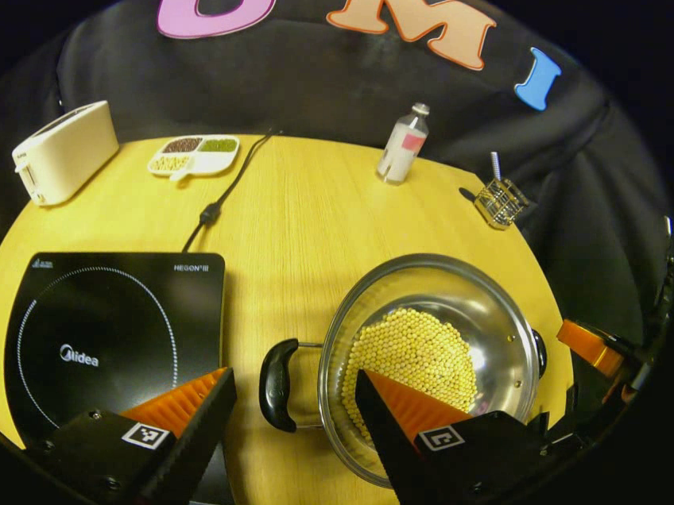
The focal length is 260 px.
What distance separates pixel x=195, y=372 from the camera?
13.7 cm or so.
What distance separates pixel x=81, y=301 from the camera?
13.3 cm or so.
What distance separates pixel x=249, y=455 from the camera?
13.7 cm or so.
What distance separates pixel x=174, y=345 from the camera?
14.5 cm or so.
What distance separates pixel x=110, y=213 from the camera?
24.5 cm or so.
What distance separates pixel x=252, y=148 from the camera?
41.9 cm or so.
